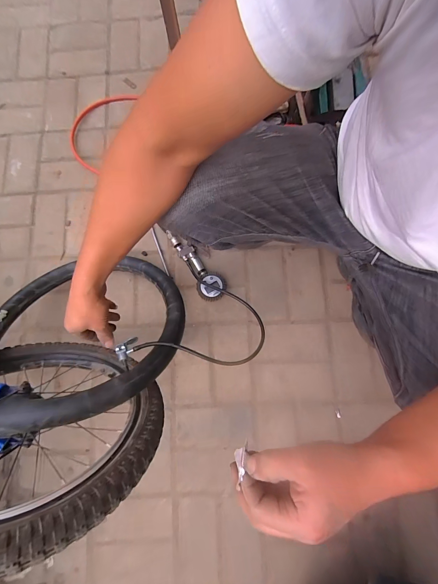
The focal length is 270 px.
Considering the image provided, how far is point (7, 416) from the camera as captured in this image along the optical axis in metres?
0.363

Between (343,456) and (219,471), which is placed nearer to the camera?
(343,456)

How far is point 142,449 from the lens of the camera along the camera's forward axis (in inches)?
15.01

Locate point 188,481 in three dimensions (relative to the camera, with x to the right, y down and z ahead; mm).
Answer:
(-73, 446, 635)

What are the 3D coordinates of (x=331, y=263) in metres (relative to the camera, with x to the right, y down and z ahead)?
(0.294, -0.074, 0.725)

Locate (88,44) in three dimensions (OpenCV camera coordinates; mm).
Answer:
(-408, -768, 798)

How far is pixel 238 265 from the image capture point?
2.332 feet

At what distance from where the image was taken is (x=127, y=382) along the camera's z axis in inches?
17.37

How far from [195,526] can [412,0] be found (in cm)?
84.2

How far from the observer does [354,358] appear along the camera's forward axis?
698 mm

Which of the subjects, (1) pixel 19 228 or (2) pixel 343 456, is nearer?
(2) pixel 343 456

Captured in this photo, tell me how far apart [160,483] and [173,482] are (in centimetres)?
3.2

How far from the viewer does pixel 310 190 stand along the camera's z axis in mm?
394

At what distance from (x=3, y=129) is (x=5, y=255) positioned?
39.7 centimetres

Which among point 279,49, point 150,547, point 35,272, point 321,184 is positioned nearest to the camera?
point 279,49

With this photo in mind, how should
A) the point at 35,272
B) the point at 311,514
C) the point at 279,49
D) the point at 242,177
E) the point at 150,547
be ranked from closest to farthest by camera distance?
the point at 279,49
the point at 311,514
the point at 242,177
the point at 150,547
the point at 35,272

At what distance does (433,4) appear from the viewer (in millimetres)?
126

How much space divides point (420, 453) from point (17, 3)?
1462 mm

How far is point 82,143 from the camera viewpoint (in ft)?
2.501

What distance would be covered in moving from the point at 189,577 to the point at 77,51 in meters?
1.444

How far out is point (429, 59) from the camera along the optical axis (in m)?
0.146

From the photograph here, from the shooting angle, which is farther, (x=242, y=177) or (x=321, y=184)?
(x=321, y=184)

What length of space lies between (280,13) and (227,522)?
0.832 metres
